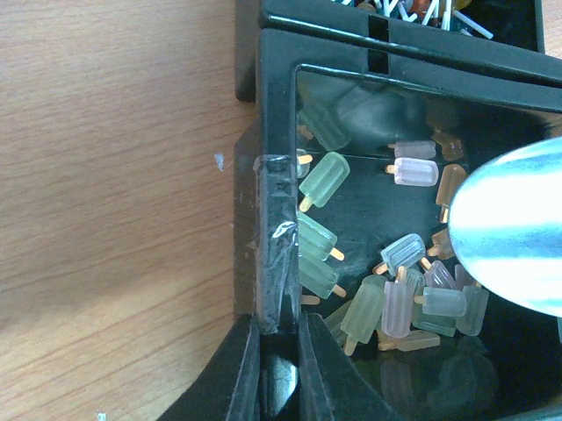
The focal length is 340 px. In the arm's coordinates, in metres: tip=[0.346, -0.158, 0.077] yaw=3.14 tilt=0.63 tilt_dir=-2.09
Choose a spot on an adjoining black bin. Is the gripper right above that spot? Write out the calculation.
Adjoining black bin: pixel (502, 373)
Where the gripper would land: (280, 335)
Offset right in the image: about 0.117 m
Offset up in the image: about -0.034 m
Image right, in the arm's axes = (cos(yaw), sin(yaw)) = (cos(3.14), sin(3.14)) = (-1.000, 0.002)
Image up, in the arm's axes = (-sin(yaw), cos(yaw)) = (-0.002, -1.000)
Move = offset right * image right + offset up * image up = 0.117 * (-1.000, 0.002) + (-0.034) * (-0.002, -1.000) = (-0.117, 0.034) m
New position = tip + move = (0.346, -0.158) + (-0.117, 0.034) = (0.229, -0.124) m
Distance to move = sqrt((-0.117)^2 + 0.034^2) = 0.122 m
Lined up (within 0.02 m)? 0.122 >= 0.02, so no
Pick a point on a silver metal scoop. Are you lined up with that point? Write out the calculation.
Silver metal scoop: pixel (506, 208)
Where the gripper would land: (280, 335)
Offset right in the image: about 0.093 m
Offset up in the image: about 0.039 m
Image right, in the arm's axes = (cos(yaw), sin(yaw)) = (cos(3.14), sin(3.14)) = (-1.000, 0.002)
Image up, in the arm's axes = (-sin(yaw), cos(yaw)) = (-0.002, -1.000)
Move = offset right * image right + offset up * image up = 0.093 * (-1.000, 0.002) + 0.039 * (-0.002, -1.000) = (-0.093, -0.039) m
New position = tip + move = (0.346, -0.158) + (-0.093, -0.039) = (0.253, -0.197) m
Distance to move = sqrt((-0.093)^2 + (-0.039)^2) = 0.101 m
Lined up (within 0.02 m)? 0.101 >= 0.02, so no
